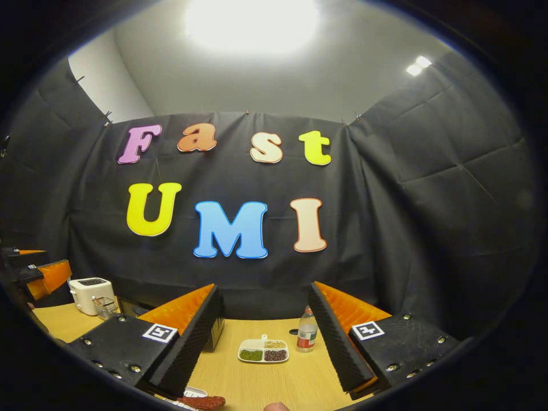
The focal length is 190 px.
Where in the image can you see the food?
(200, 402)

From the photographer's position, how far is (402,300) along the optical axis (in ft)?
1.818

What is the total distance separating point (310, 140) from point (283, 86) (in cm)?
146.9

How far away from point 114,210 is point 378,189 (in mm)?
1444

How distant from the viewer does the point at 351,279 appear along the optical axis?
29.76 inches

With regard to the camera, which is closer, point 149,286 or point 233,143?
point 149,286

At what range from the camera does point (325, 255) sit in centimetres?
81.4

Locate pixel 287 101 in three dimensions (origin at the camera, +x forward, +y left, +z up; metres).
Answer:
(2.133, -0.209, 1.604)

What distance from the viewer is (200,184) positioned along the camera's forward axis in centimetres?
86.4

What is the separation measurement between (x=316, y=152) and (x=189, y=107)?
7.302ft

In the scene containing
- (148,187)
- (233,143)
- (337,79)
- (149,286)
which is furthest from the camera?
(337,79)

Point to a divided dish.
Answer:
(263, 351)

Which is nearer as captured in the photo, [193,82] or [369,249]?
[369,249]

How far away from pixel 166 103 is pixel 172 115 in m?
1.632

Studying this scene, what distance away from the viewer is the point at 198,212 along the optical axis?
80.9 centimetres

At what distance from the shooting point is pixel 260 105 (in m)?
2.209

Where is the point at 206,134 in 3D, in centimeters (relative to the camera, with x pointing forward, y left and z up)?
(98.8, 40.1, 49.5)

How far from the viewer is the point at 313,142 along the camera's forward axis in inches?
43.03

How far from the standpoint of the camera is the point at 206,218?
805mm
